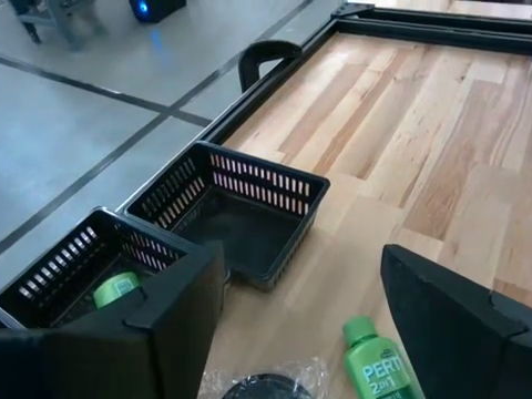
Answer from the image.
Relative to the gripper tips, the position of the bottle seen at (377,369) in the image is lower.
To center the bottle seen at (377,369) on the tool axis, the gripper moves 2.3 inches right and 5.0 inches down.
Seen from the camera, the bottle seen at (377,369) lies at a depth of 9.2 inches.
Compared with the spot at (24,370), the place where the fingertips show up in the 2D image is higher.
